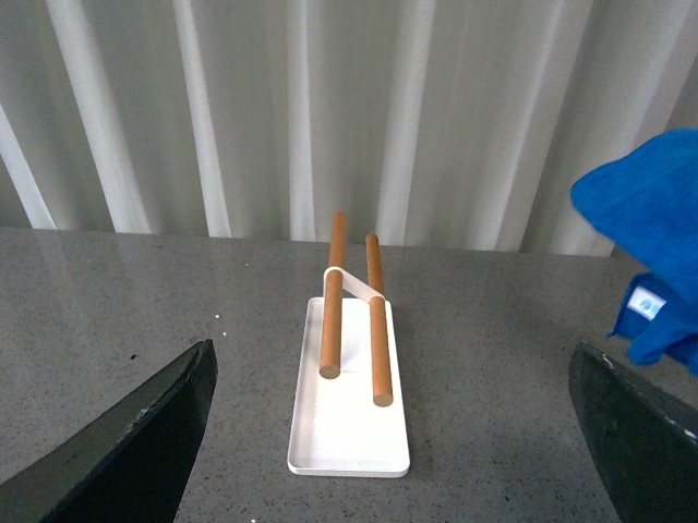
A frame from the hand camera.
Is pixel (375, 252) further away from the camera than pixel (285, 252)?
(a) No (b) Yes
(a) No
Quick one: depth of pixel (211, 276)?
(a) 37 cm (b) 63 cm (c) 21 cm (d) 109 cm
(b) 63 cm
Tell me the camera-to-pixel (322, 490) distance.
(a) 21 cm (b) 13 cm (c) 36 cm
(c) 36 cm
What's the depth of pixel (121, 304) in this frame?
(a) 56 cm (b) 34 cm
(a) 56 cm
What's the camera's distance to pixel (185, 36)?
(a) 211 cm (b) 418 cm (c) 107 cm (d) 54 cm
(d) 54 cm
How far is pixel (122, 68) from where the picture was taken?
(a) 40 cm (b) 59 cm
(b) 59 cm
